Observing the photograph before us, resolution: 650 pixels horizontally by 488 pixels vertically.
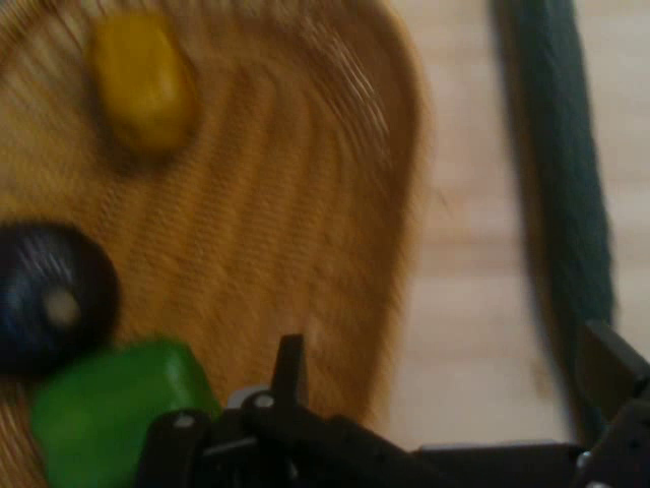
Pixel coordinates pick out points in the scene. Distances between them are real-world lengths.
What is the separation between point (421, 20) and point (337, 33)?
0.217 feet

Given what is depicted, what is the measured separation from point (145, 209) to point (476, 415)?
0.226 m

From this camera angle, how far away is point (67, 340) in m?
0.311

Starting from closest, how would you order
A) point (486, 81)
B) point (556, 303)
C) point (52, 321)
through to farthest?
1. point (52, 321)
2. point (556, 303)
3. point (486, 81)

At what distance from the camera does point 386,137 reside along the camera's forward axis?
370mm

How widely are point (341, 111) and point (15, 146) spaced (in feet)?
0.657

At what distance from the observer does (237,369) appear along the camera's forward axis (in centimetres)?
34.3

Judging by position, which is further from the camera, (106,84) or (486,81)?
(486,81)

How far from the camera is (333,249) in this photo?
0.363 m

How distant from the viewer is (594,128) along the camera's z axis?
36.1 centimetres

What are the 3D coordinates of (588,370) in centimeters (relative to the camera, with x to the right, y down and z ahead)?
(7.0, 3.4, 16.5)

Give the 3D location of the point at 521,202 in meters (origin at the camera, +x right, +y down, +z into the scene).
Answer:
(0.117, -0.024, 0.369)

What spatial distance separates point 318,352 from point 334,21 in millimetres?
203

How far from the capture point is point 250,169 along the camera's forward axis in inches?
15.07

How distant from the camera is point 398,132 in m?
0.357

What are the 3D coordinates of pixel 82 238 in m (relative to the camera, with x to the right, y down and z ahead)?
(-0.131, -0.003, 0.333)

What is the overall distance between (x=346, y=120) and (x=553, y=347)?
18.1 centimetres

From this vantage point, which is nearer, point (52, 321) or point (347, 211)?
point (52, 321)

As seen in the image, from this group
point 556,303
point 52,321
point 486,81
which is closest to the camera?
point 52,321

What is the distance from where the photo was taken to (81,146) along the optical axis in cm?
39.2

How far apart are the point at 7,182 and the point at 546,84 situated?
33.1cm

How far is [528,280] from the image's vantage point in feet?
1.160
